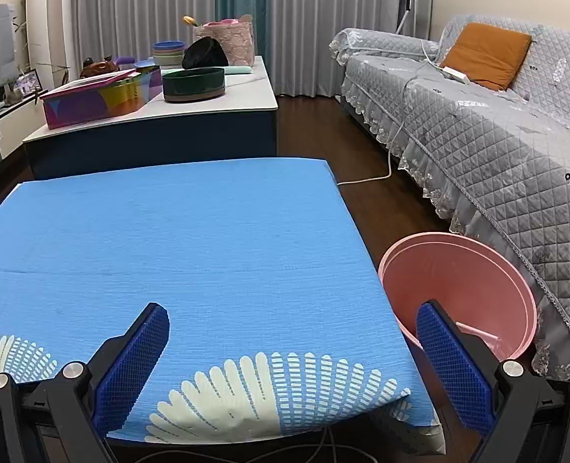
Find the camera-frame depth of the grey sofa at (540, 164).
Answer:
451mm
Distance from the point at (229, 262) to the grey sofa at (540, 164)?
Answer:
615mm
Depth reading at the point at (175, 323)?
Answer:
282mm
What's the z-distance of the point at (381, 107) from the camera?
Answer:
1223mm
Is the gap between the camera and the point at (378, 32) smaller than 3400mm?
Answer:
yes
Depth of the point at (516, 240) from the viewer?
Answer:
540mm
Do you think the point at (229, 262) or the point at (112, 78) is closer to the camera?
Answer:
the point at (229, 262)
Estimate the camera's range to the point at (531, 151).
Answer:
475mm
